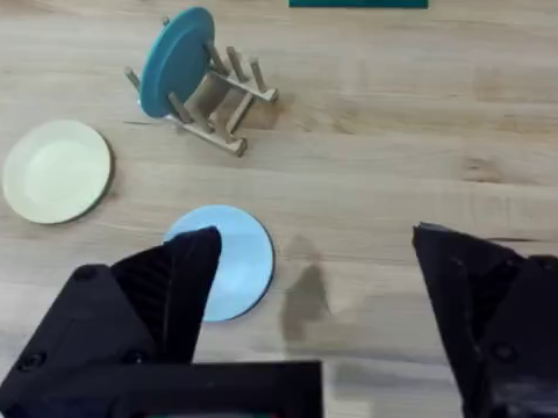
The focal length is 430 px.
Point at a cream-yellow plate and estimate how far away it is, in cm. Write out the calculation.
Pixel: (57, 171)
Opposite edges: (17, 213), (98, 132)
Size in the image = sqrt((98 - 17)^2 + (213 - 132)^2) = 115 px
Real size: about 11.7 cm
Distance = focal length * real size / size in the image = 430 * 11.7 / 115 = 43.7 cm
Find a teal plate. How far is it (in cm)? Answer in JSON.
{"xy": [177, 62], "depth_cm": 38.4}
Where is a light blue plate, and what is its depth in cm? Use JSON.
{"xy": [229, 258], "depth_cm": 41.9}
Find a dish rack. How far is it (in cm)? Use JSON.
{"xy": [214, 103], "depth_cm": 46.9}
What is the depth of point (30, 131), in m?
0.47
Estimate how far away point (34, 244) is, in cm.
43.8
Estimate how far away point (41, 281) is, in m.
0.43
